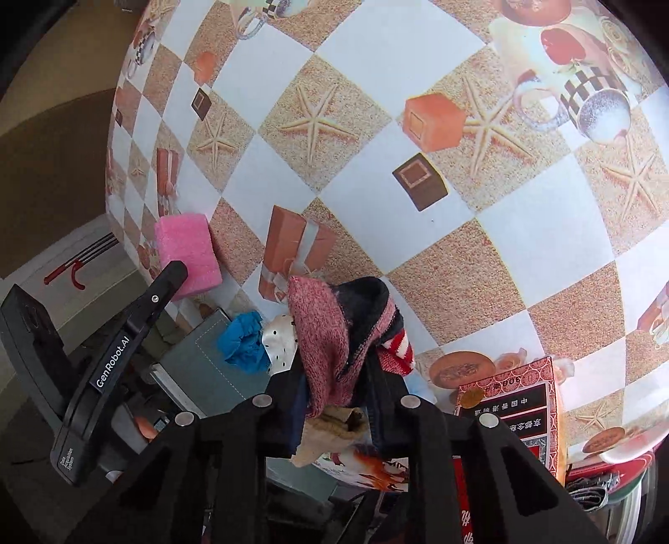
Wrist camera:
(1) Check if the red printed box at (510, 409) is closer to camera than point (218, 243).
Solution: yes
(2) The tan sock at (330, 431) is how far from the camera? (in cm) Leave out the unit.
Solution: 14.5
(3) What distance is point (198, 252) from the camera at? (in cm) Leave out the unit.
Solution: 20.1
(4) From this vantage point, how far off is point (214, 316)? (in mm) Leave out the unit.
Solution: 268
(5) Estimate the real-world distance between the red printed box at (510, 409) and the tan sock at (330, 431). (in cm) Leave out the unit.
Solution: 11.6
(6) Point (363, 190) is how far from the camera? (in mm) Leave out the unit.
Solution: 135
